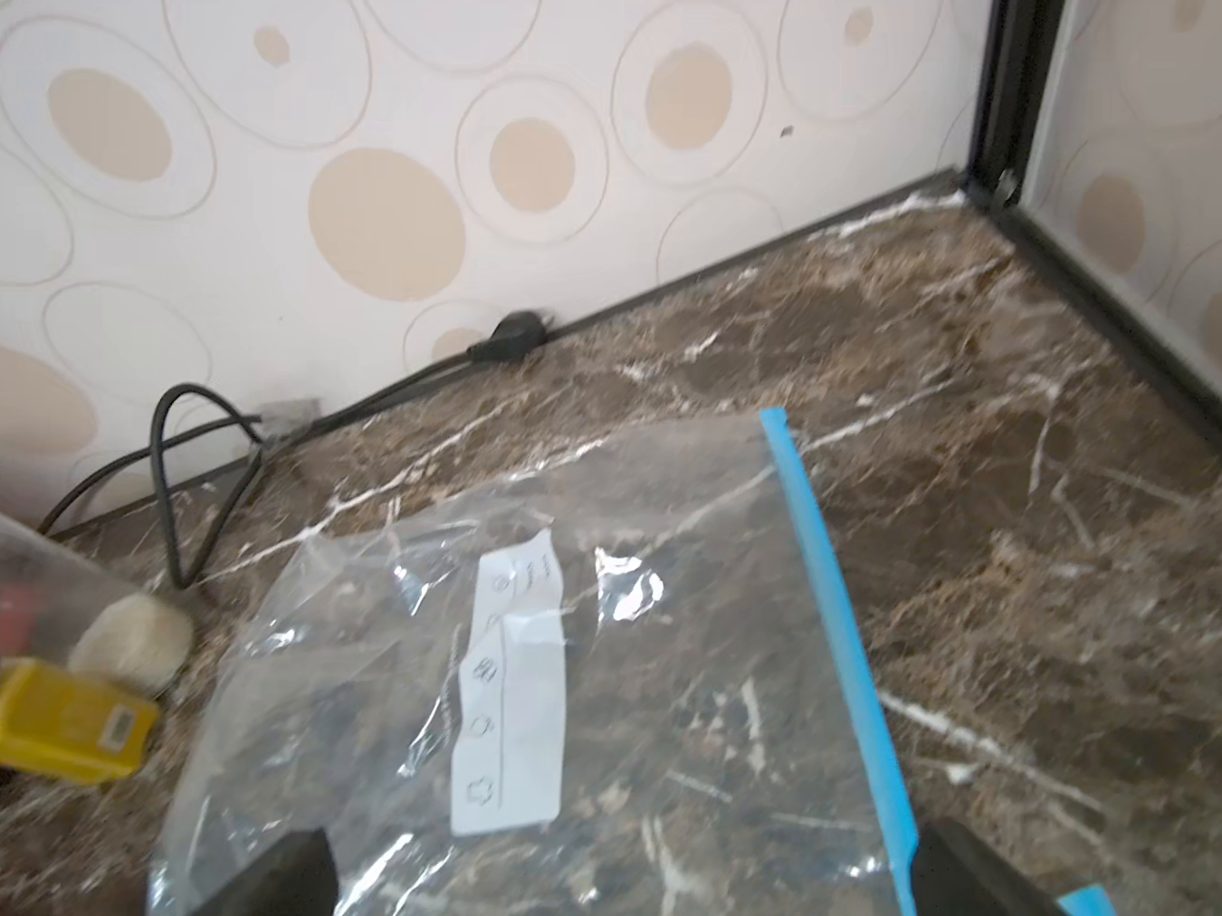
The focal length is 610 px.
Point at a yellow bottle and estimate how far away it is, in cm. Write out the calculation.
Position in the image: (12, 711)
Opposite edges: (13, 767), (41, 661)
Apparent size = sqrt((41 - 13)^2 + (767 - 661)^2) = 110 px
Actual size ≈ 5.5 cm
Depth = focal length * actual size / apparent size = 610 * 5.5 / 110 = 30.5 cm
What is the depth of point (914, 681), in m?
0.265
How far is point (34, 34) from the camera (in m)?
0.328
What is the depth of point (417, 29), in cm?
35.4
